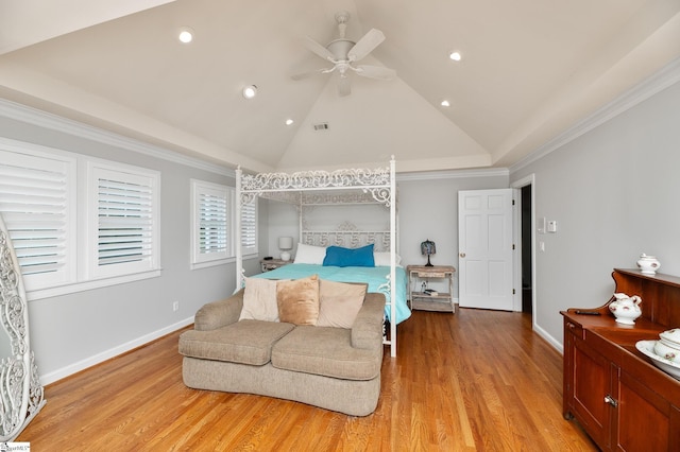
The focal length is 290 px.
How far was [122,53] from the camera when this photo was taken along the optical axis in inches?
97.0

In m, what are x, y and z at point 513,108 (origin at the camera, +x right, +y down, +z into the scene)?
(1.91, -1.29, 3.19)

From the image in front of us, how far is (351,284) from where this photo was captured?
2.99 meters

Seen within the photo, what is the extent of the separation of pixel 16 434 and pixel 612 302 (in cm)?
412

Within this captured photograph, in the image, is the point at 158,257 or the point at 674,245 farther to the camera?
the point at 158,257

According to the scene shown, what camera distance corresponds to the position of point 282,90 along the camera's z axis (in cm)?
391

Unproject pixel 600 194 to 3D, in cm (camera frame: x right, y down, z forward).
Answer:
(232, -28, 259)

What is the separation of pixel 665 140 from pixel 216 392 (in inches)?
151

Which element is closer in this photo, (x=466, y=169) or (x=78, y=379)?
(x=78, y=379)

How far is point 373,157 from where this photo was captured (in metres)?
5.31

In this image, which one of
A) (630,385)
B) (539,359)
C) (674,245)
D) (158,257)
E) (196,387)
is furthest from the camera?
(158,257)

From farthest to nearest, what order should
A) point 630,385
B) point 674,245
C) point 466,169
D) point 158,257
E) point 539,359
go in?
point 466,169, point 158,257, point 539,359, point 674,245, point 630,385

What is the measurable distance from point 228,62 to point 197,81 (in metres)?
0.39

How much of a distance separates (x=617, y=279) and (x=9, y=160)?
475 centimetres

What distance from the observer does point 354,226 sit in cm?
577

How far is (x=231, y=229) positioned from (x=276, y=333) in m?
2.93

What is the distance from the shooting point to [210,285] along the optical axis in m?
4.57

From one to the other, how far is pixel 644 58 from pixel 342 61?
2.28 meters

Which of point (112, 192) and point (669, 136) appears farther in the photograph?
point (112, 192)

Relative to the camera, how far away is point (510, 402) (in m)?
2.33

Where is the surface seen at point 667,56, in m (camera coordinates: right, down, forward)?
(2.03, -1.05, 1.80)

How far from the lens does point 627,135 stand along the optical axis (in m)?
2.27

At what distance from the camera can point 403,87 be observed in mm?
4137
